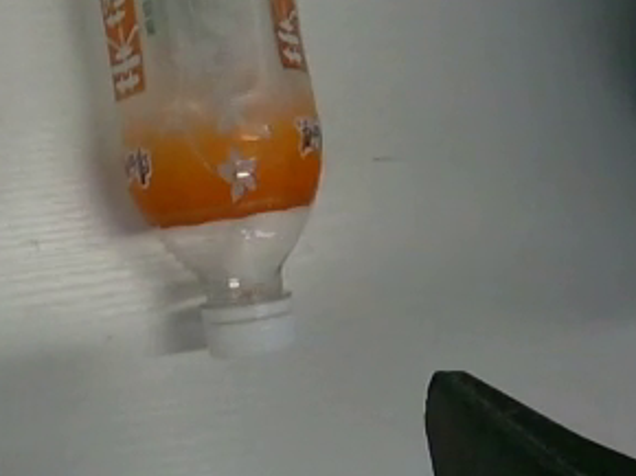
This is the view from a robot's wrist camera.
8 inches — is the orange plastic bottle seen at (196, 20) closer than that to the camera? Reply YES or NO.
NO.
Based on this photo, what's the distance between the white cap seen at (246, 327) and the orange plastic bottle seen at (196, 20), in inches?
It comes to 3.7 inches.
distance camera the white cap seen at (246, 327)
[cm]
About 26.8 centimeters from the camera.
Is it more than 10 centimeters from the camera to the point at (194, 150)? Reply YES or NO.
YES.
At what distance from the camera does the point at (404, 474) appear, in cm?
About 33.7 centimeters.
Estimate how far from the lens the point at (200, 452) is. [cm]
Its depth is about 30.1 centimeters.
